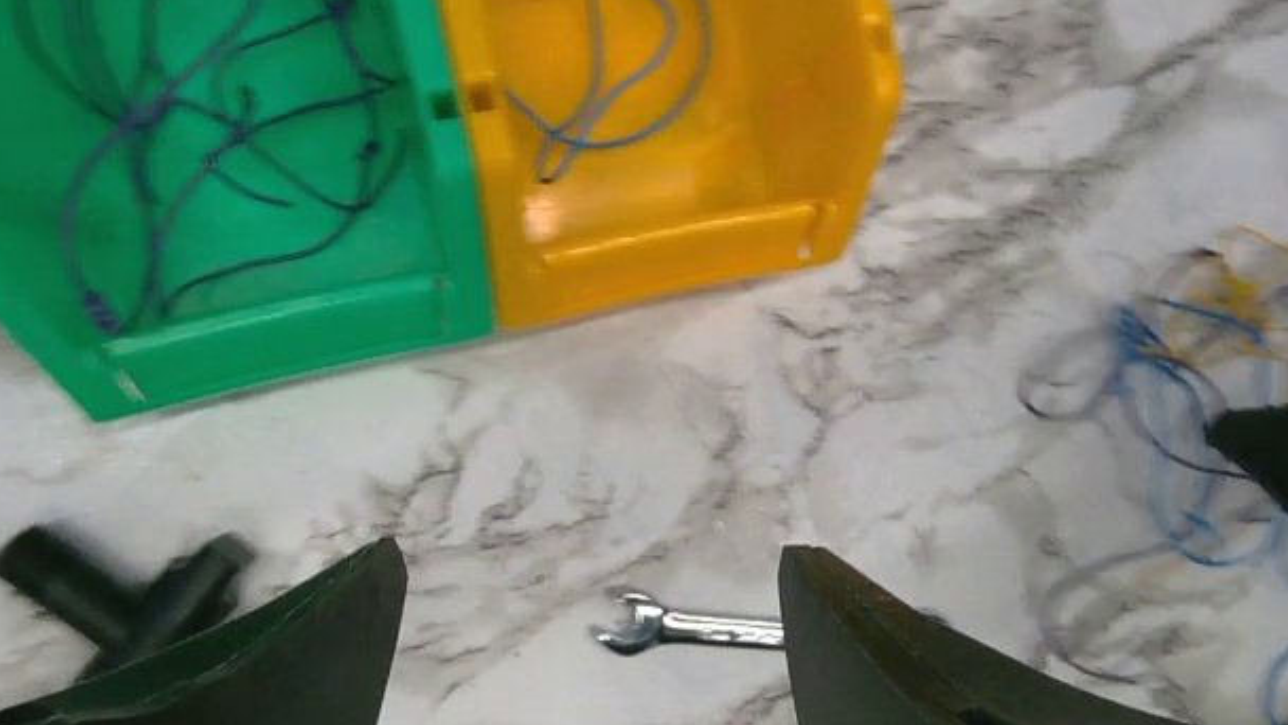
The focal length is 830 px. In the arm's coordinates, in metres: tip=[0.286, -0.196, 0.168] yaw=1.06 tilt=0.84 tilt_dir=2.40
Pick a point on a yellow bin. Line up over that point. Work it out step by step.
Yellow bin: at (750, 183)
Going straight down, the gripper lands at: (511, 488)
Error right in the image ≈ 0.086 m
Error up in the image ≈ 0.110 m
Image right, in the arm's axes = (cos(yaw), sin(yaw)) = (cos(1.06), sin(1.06)) = (0.489, 0.872)
Image up, in the arm's axes = (-sin(yaw), cos(yaw)) = (-0.872, 0.489)
Move = error right · image right + error up · image up = 0.086 · (0.489, 0.872) + 0.110 · (-0.872, 0.489) = (-0.054, 0.129) m
New position = tip + move = (0.286, -0.196) + (-0.054, 0.129) = (0.232, -0.067) m
Distance to move = √((-0.054)² + 0.129²) = 0.140 m
Lined up before moving (within 0.02 m)? 0.140 ≥ 0.02, so no
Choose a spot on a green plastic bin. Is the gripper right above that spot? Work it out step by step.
Green plastic bin: at (399, 283)
Going straight down, the gripper lands at: (511, 488)
Error right in the image ≈ -0.037 m
Error up in the image ≈ 0.065 m
Image right, in the arm's axes = (cos(yaw), sin(yaw)) = (cos(1.06), sin(1.06)) = (0.489, 0.872)
Image up, in the arm's axes = (-sin(yaw), cos(yaw)) = (-0.872, 0.489)
Move = error right · image right + error up · image up = -0.037 · (0.489, 0.872) + 0.065 · (-0.872, 0.489) = (-0.075, 0.000) m
New position = tip + move = (0.286, -0.196) + (-0.075, 0.000) = (0.211, -0.196) m
Distance to move = √((-0.075)² + 0.000²) = 0.075 m
Lined up (within 0.02 m)? 0.075 ≥ 0.02, so no
